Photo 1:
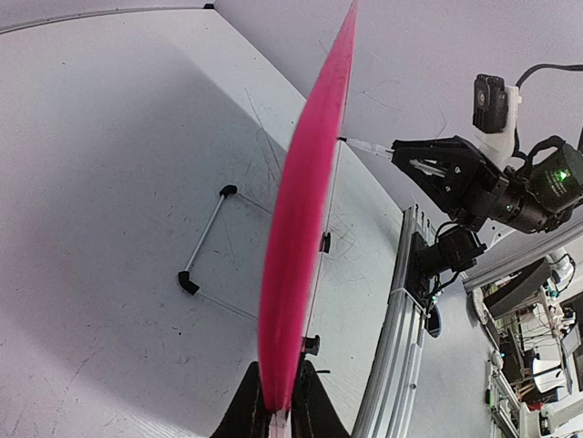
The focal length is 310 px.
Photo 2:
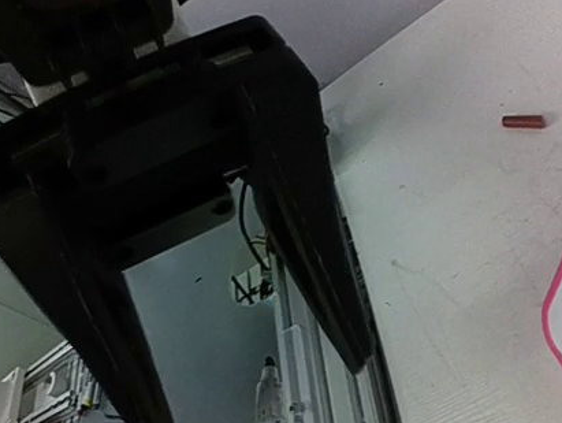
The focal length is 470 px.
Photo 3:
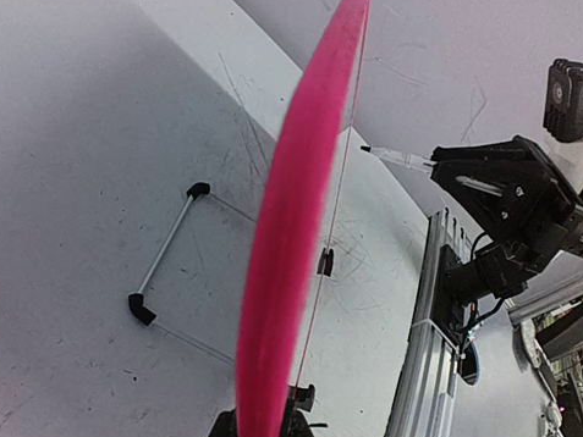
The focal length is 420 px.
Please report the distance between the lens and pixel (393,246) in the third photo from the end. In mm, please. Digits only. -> 627
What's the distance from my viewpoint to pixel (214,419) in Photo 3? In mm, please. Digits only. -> 287
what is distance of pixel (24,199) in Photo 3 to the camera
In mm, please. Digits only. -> 264
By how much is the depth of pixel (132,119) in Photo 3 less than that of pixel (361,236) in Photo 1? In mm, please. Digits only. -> 176
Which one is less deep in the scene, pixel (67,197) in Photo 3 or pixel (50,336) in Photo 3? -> pixel (50,336) in Photo 3
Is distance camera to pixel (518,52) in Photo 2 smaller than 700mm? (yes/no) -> yes
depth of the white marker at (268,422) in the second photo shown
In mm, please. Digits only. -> 109
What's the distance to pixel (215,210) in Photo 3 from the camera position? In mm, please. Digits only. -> 397
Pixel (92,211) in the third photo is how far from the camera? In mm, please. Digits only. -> 302
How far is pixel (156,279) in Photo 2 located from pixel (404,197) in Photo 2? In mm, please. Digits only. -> 421
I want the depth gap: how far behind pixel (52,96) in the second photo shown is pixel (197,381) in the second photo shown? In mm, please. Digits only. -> 389
